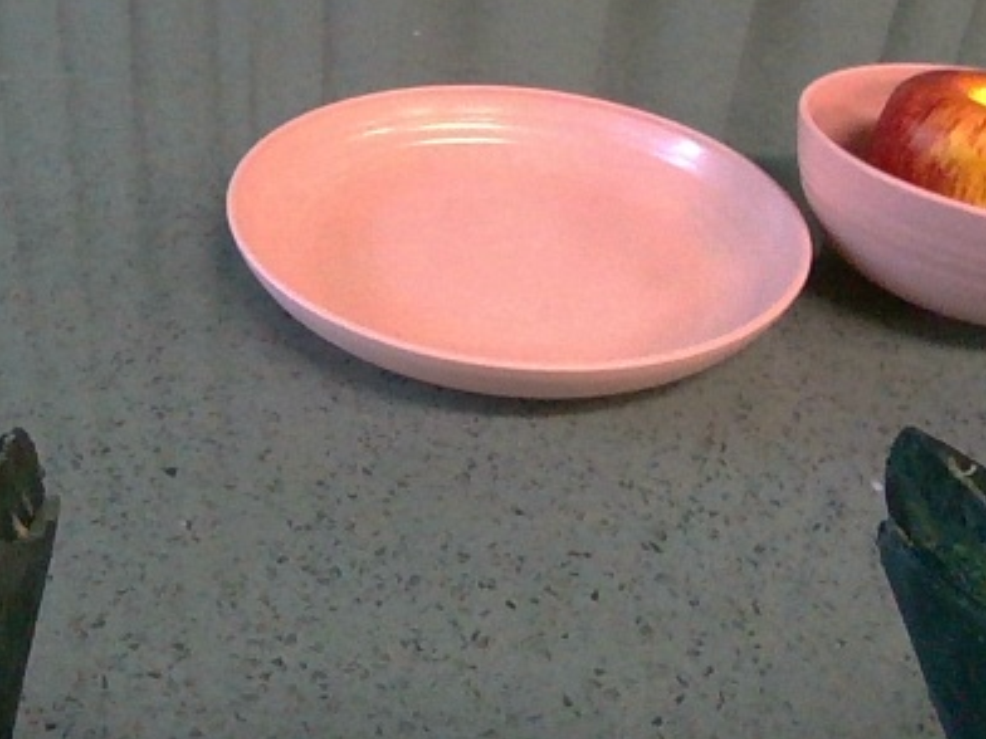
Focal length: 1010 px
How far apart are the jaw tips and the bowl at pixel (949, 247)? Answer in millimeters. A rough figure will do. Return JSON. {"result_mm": 255}
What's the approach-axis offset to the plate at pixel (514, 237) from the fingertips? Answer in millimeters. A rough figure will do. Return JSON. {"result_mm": 240}
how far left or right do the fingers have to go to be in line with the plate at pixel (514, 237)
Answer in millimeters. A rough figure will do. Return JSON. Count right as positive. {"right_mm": 49}
